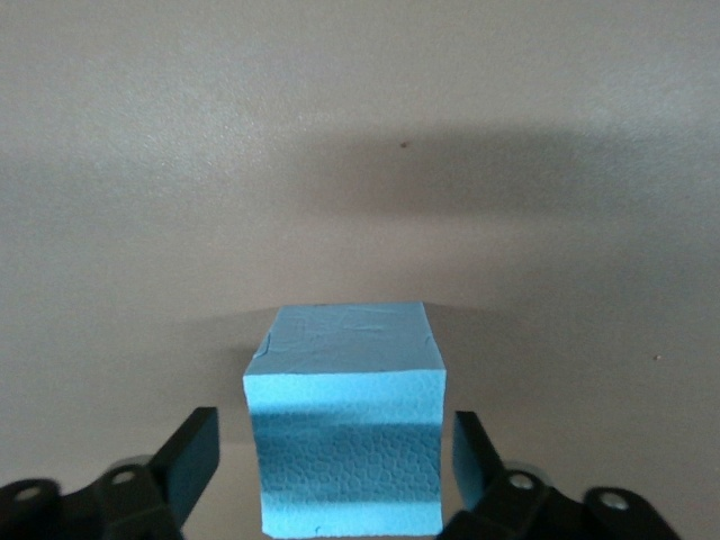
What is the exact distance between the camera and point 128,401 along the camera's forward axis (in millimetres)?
192

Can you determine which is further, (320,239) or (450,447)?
(450,447)

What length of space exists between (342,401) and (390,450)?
0.02 meters

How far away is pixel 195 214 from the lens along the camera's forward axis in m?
0.17

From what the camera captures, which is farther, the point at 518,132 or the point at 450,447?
the point at 450,447

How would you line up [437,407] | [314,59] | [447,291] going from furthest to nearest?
[447,291], [314,59], [437,407]

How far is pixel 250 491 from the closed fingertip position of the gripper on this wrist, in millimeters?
69

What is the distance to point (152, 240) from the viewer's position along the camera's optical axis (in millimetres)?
174

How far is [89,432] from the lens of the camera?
196mm

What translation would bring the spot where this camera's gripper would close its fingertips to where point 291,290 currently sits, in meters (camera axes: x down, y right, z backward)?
(-0.056, -0.019, -0.014)

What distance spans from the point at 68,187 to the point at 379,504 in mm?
164

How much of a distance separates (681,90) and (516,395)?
5.25 inches

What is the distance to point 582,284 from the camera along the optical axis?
6.95 inches

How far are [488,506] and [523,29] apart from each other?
0.15 meters

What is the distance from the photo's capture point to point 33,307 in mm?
181

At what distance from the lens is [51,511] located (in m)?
0.10

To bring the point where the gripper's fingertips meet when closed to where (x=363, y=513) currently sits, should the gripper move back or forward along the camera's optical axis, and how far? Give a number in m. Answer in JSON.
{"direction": "back", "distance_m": 0.031}

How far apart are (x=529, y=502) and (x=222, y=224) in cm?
13.9

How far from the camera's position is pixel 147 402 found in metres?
0.19

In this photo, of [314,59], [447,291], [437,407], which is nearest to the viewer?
[437,407]

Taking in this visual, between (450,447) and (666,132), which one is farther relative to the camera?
(450,447)

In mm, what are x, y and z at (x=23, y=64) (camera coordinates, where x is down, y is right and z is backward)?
(-77, -124, -158)

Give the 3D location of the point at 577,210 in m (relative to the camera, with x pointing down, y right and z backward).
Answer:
(-0.025, 0.084, -0.169)

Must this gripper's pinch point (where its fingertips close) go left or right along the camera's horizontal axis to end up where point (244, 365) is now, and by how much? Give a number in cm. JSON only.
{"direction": "left", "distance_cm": 4.1}

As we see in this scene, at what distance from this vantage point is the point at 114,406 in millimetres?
192

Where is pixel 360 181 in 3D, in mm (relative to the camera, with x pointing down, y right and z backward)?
(-36, -1, -167)
